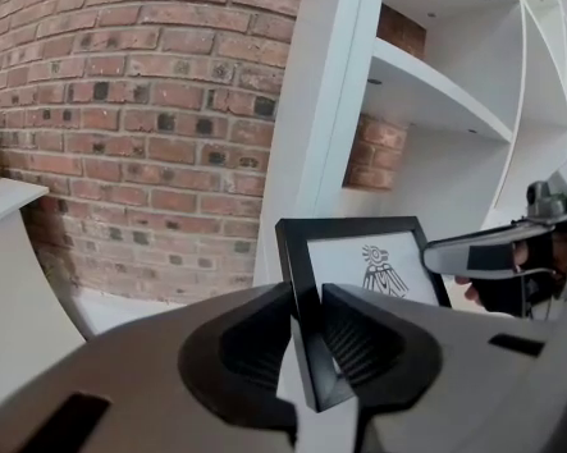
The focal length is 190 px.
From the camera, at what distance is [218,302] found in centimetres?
8.6

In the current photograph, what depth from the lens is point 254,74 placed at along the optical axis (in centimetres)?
32.3

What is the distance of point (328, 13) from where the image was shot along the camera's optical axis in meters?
0.09

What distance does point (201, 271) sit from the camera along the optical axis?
0.55 meters

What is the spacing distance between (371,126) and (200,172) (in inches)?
17.15

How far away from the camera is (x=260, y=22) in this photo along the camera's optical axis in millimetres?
263

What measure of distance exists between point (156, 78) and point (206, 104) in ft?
0.41

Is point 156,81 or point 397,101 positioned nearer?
point 397,101

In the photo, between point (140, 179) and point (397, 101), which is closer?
point (397, 101)

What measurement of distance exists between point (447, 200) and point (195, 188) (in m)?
0.52

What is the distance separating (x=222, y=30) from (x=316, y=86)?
1.204 feet

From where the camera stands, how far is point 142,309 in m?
0.57

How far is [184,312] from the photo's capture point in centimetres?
7.5

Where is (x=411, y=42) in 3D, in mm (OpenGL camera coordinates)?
(338, 478, -302)

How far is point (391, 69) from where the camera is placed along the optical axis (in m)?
0.10

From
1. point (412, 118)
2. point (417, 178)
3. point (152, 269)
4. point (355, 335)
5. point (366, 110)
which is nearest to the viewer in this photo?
point (355, 335)

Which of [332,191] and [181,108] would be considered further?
[181,108]

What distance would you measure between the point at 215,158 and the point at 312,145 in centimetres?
34.4

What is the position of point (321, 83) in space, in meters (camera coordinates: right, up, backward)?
(0.023, 0.090, -0.099)

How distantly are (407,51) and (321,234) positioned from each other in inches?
22.63

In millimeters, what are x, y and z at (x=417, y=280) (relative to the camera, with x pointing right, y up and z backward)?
(108, -49, -139)

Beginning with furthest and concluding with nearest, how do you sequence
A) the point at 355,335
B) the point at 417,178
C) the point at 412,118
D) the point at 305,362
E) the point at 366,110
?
the point at 417,178, the point at 366,110, the point at 412,118, the point at 305,362, the point at 355,335

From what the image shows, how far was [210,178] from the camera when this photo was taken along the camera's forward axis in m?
0.42
